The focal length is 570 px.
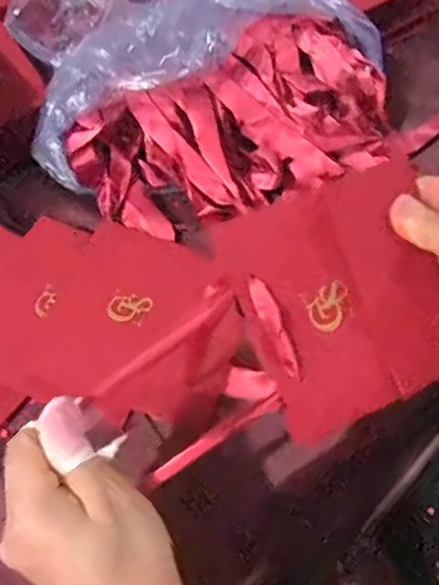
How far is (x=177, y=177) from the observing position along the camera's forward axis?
0.520 m

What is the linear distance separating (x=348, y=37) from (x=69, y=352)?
1.252 ft

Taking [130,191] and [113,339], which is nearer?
[113,339]

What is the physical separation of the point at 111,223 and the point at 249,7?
0.732 feet

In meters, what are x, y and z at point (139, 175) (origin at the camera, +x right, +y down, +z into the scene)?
(-0.072, -0.106, 0.521)

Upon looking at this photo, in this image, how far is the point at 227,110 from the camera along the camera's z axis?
0.506 metres

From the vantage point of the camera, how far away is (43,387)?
1.372 ft

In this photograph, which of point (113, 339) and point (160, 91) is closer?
point (113, 339)

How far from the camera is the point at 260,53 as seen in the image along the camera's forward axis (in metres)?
0.513

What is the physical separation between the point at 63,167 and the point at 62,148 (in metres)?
0.016

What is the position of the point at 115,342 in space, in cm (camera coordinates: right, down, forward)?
(-7.7, 3.7, 42.8)

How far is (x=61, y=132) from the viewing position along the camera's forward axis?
0.509 m

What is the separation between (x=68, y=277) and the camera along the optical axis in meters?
0.454

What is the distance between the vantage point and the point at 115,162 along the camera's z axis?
0.514 metres

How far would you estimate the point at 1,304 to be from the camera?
45.6 centimetres

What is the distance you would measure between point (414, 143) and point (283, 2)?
175 millimetres

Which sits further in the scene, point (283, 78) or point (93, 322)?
point (283, 78)

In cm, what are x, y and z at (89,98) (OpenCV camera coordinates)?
(-10.9, -16.4, 48.8)

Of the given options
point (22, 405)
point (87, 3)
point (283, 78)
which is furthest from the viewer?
point (87, 3)

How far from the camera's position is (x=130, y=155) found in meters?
0.520

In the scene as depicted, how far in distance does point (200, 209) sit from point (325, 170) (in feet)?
0.370

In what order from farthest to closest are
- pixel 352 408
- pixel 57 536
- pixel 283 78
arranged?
pixel 283 78 > pixel 352 408 > pixel 57 536

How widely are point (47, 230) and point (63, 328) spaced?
0.305 ft
